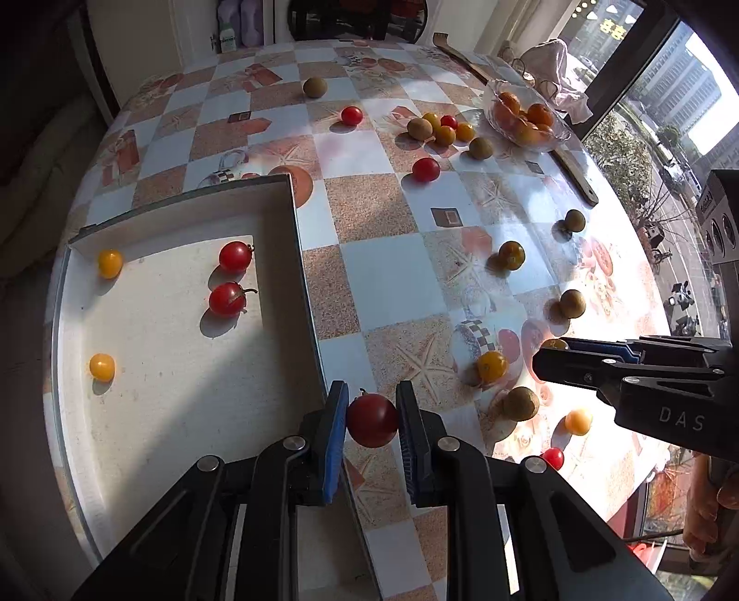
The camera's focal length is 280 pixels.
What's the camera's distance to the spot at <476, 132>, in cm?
Approx. 27.4 cm
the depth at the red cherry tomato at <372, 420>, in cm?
Approx. 10.7 cm
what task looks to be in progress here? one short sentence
Small round fruits are apparently being picked up and sorted into the tray.
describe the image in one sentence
A black gripper holds a small red fruit over a table with a checkered, patterned cover, with a shallow white tray on the left, more small round fruits scattered around, and a second gripper marked DAS on the right.
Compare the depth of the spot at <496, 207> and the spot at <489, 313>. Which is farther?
The spot at <496, 207>
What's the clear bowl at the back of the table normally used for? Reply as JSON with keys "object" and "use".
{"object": "clear bowl", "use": "holding or serving food such as fruit"}
